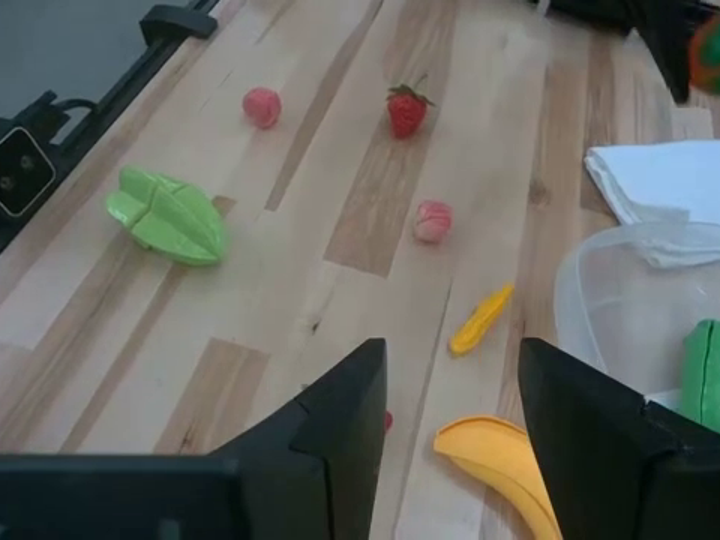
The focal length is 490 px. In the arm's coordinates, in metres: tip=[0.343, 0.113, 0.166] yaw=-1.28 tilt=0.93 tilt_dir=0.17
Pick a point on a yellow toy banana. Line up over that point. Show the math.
Yellow toy banana: at (497, 461)
Spot straight below the gripper: (370, 486)
Gap right in the image: about 0.064 m
Gap up in the image: about 0.010 m
Image right, in the arm's axes = (cos(yaw), sin(yaw)) = (cos(-1.28), sin(-1.28)) = (0.287, -0.958)
Image up, in the arm's axes = (-sin(yaw), cos(yaw)) = (0.958, 0.287)
Move = gap right * image right + gap up * image up = 0.064 * (0.287, -0.958) + 0.010 * (0.958, 0.287) = (0.028, -0.058) m
Target = tip + move = (0.343, 0.113) + (0.028, -0.058) = (0.371, 0.055) m
Distance to move = sqrt(0.028^2 + (-0.058)^2) = 0.064 m
Lined up to begin with (within 0.02 m)? 0.064 >= 0.02, so no
